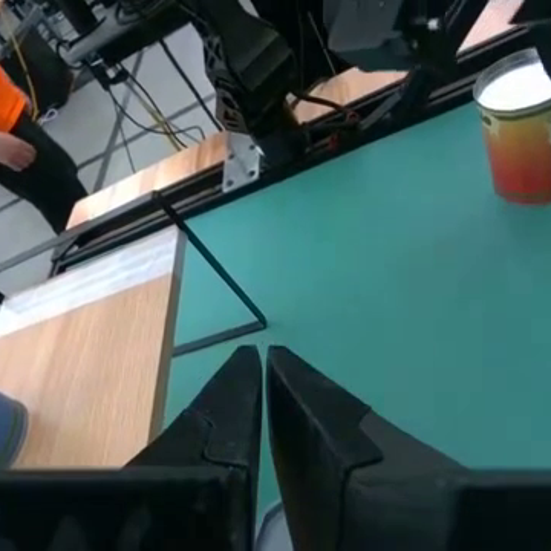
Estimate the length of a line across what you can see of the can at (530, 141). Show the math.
Real size ≈ 11.3 cm
Edge pixels: (526, 51), (533, 202)
Size in pixels = sqrt((533 - 526)^2 + (202 - 51)^2) = 151 px
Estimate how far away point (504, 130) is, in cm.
35.7
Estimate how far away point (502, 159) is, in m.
0.38
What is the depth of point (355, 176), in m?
0.53
